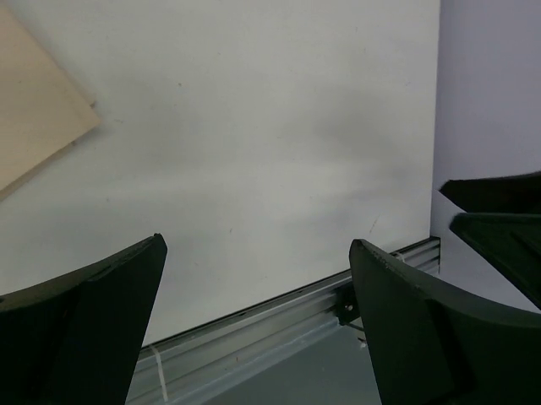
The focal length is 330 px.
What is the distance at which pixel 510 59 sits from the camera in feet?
2.125

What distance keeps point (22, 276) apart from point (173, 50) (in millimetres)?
258

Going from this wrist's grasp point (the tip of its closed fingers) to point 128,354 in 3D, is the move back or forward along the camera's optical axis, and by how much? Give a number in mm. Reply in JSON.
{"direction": "back", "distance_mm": 36}

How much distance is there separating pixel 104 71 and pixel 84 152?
0.255ft

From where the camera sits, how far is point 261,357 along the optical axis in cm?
47.0

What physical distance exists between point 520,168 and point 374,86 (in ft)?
1.188

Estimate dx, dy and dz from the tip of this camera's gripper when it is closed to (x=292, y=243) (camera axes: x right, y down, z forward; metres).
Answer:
(0.041, 0.039, 0.337)

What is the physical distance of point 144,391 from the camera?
364 mm

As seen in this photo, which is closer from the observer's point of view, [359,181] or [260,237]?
[260,237]

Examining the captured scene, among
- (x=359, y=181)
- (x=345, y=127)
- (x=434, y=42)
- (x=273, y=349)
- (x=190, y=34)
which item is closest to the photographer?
(x=190, y=34)

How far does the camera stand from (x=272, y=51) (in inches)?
16.70

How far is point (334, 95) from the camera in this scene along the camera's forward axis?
1.664ft

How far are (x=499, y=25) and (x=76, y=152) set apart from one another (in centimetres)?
79.0

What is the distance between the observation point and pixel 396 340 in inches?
3.79

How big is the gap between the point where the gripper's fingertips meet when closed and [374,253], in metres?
0.053

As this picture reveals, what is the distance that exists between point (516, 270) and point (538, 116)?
23.15 inches

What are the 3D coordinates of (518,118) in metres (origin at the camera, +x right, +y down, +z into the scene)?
(0.496, -0.172, 0.650)

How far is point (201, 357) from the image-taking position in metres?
0.406

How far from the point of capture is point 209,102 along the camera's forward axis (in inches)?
14.78

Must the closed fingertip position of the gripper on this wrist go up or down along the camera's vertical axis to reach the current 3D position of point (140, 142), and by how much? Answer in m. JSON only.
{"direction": "up", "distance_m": 0.081}

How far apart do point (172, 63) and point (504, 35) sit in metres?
0.672

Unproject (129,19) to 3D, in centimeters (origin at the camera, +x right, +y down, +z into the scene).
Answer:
(-13.3, -17.7, 31.3)

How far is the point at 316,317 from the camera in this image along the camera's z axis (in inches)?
21.17

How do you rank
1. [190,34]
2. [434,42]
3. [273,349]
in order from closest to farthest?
[190,34] → [273,349] → [434,42]

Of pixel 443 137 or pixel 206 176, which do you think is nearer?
pixel 206 176

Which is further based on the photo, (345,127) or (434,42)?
(434,42)

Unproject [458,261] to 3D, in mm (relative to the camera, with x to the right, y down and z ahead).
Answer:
(452, 135, 783)
